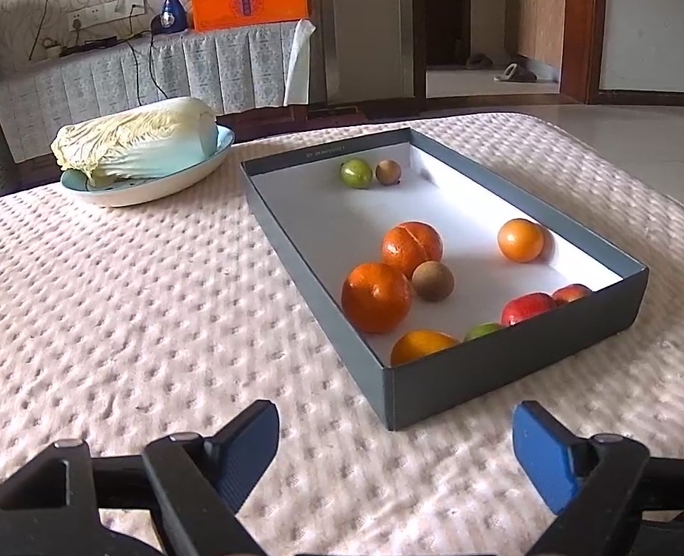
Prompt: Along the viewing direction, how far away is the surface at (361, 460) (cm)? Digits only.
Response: 23.4

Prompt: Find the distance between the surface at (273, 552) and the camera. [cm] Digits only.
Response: 19.5

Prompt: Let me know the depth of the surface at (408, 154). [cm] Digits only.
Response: 51.4

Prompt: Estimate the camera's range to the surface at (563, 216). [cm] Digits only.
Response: 33.1

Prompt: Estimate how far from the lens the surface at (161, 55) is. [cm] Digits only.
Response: 163.5

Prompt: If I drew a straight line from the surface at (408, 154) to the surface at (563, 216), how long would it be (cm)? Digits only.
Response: 21.7

